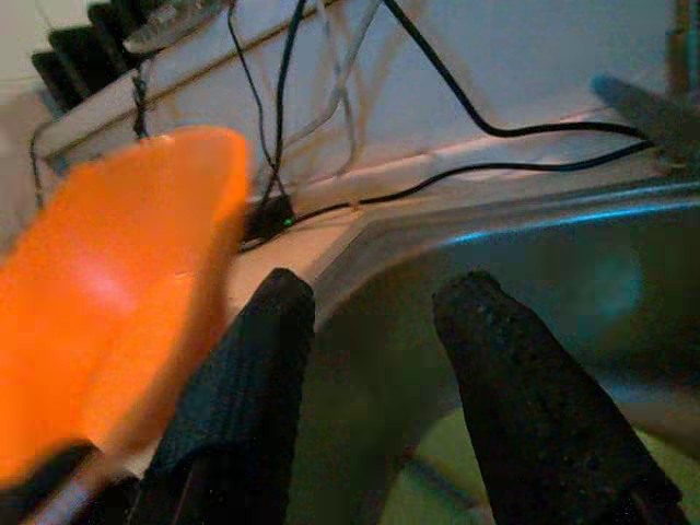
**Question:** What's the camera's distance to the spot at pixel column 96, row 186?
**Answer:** Approximately 24.9 cm.

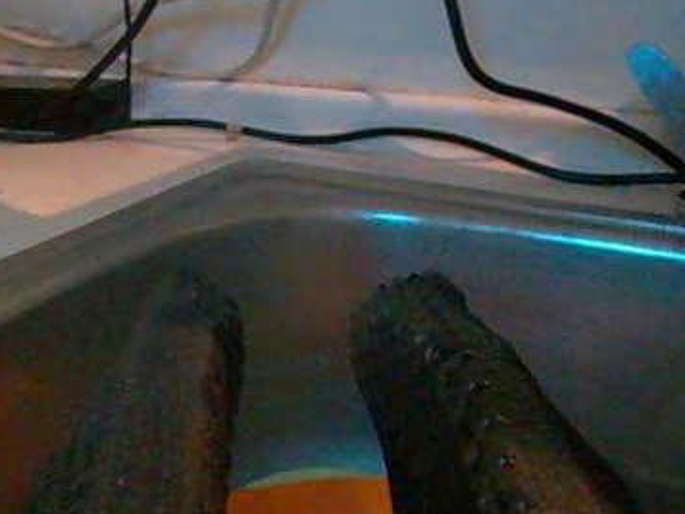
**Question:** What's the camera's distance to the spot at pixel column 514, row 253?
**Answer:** Approximately 38.7 cm.

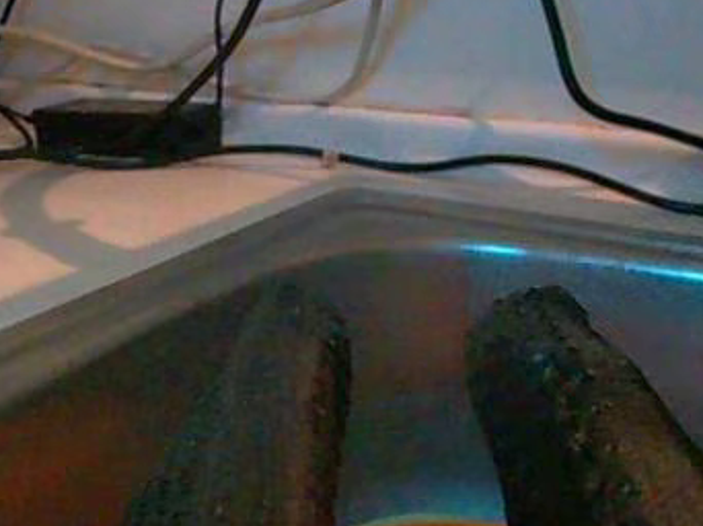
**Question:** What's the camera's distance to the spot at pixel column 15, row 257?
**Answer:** Approximately 39.7 cm.

